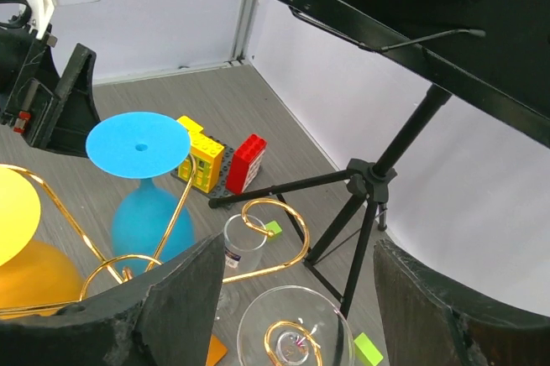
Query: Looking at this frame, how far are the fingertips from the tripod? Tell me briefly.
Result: approx 305 mm
